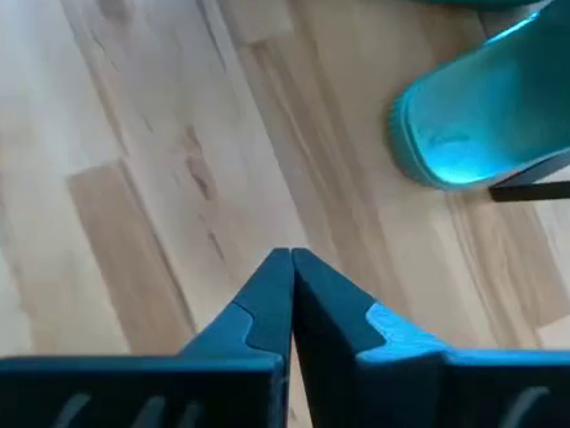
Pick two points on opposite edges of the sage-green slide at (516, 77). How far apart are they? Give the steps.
Actual span ≈ 8.8 cm
Opposite edges: (499, 35), (549, 156)
Apparent span = sqrt((549 - 499)^2 + (156 - 35)^2) = 131 px
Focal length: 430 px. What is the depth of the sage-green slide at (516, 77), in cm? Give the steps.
Depth = focal length * actual span / apparent span = 430 * 8.8 / 131 = 28.9 cm
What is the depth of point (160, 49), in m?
0.280
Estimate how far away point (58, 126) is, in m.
0.271
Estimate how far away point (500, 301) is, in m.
0.299
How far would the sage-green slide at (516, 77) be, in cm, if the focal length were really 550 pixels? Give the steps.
Depth = focal length * actual span / apparent span = 550 * 8.8 / 131 = 36.9 cm
